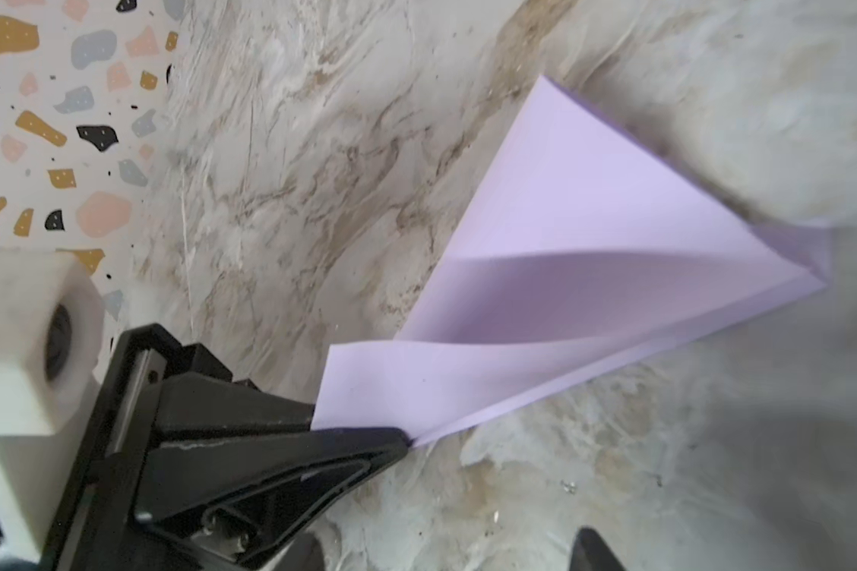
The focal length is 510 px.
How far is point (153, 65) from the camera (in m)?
0.681
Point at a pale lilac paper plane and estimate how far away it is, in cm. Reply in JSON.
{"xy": [596, 264], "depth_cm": 13.9}
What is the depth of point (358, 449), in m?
0.169
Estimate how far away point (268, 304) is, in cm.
29.7
